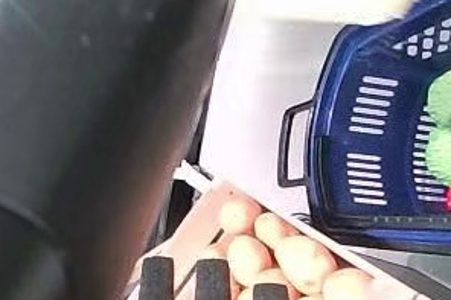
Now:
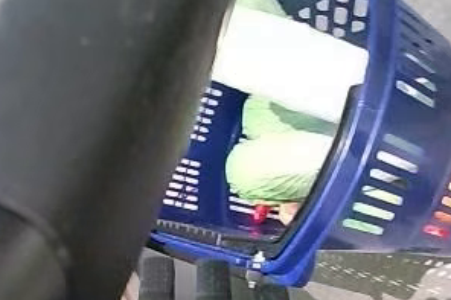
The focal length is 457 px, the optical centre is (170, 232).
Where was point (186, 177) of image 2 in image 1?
[364, 172]
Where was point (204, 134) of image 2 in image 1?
[380, 127]
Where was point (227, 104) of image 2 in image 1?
[407, 93]
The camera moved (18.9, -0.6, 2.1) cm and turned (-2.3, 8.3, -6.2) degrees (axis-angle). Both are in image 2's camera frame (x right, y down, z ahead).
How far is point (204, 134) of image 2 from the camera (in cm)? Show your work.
Match in image 1: (380, 127)
Lens distortion: small
Corrected for the turn = (380, 127) rotated by (2.3, -8.3, 6.2) degrees = (316, 133)
Disparity in x = 316 - 204 = 112 px
Pixels from centre = 316 - 170 = 146 px
Depth = (focal length * move right - pixels from centre * move ahead) / disparity = (457 * 18.9 - 146 * 2.1) / 112 = (8637.3 - 306.6) / 112 = 8330.7 / 112 = 74.4 cm
